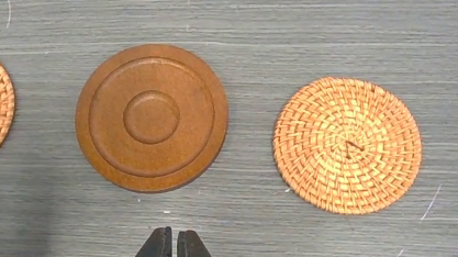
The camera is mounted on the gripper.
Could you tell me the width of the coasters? Around 0.108 metres.
